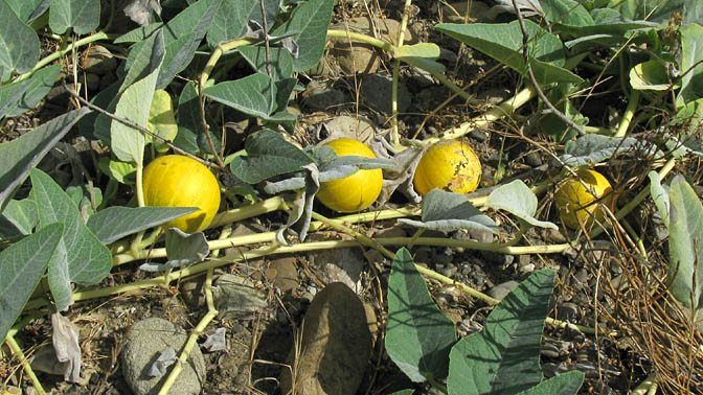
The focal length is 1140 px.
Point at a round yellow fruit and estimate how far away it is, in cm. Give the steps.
Position in the image: (182, 190)
Opposite edges: (150, 163), (213, 216)
Size in the image = sqrt((213 - 150)^2 + (216 - 163)^2) = 82 px
True size ≈ 8.3 cm
Distance from the camera = focal length * true size / size in the image = 1140 * 8.3 / 82 = 115.4 cm
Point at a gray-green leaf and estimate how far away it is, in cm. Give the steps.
Position in the image: (415, 324)
Opposite edges: (399, 249), (429, 378)
Size in the image = sqrt((429 - 399)^2 + (378 - 249)^2) = 132 px
True size ≈ 12.8 cm
Distance from the camera = focal length * true size / size in the image = 1140 * 12.8 / 132 = 110.5 cm
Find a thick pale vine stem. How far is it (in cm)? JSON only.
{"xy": [37, 384], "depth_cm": 107.8}
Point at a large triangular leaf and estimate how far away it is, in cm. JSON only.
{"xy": [503, 347], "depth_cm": 107.9}
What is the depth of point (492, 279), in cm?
124.6
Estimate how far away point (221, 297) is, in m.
1.173
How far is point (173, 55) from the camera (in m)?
1.182
